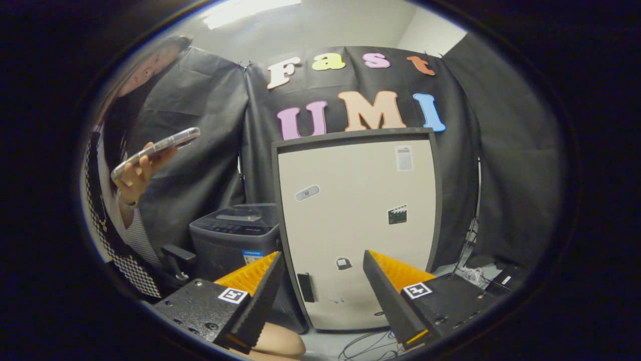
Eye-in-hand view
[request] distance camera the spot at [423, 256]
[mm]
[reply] about 305 millimetres
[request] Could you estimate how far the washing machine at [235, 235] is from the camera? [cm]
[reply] about 37.8 centimetres
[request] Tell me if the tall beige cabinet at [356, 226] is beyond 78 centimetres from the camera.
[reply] no
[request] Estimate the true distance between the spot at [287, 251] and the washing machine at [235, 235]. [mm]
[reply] about 155 millimetres
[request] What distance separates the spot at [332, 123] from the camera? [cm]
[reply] about 78.2 centimetres
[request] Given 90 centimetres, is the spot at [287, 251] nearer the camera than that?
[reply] yes
